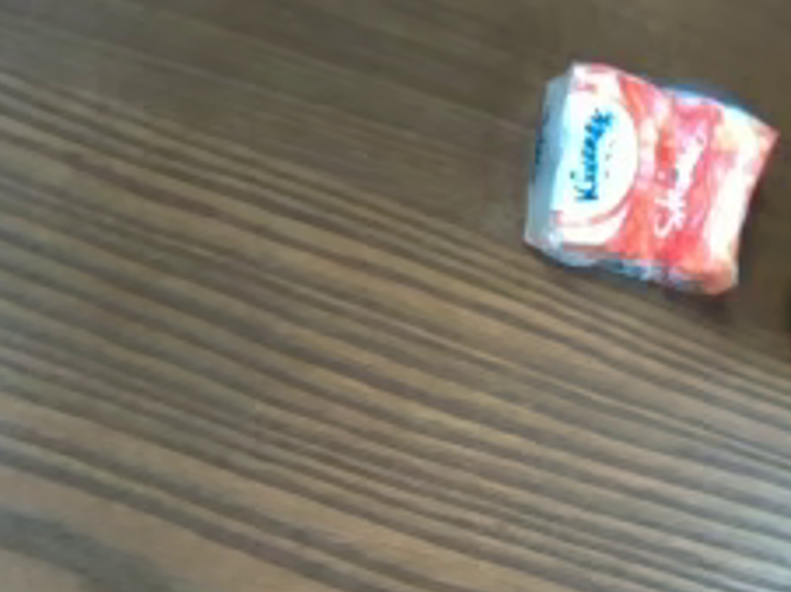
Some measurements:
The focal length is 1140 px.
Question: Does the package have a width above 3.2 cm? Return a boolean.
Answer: true

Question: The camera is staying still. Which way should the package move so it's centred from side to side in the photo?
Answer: left

